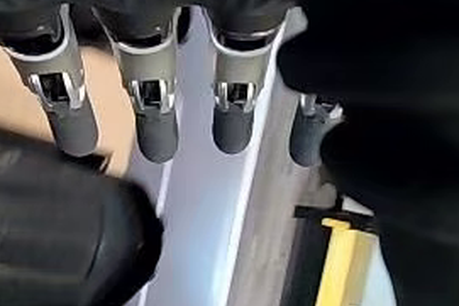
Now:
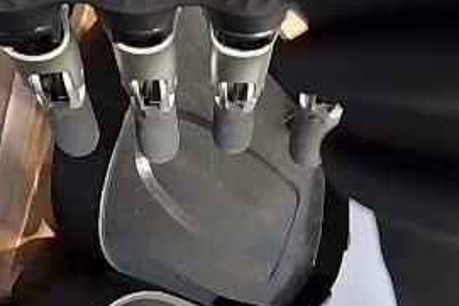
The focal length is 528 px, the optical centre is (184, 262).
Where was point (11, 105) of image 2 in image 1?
out of view
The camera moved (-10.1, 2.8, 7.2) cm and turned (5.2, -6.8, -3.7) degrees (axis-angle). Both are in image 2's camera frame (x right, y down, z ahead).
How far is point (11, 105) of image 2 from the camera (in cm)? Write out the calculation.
Match in image 1: out of view, so can't triangulate
Depth ≈ 25.0 cm
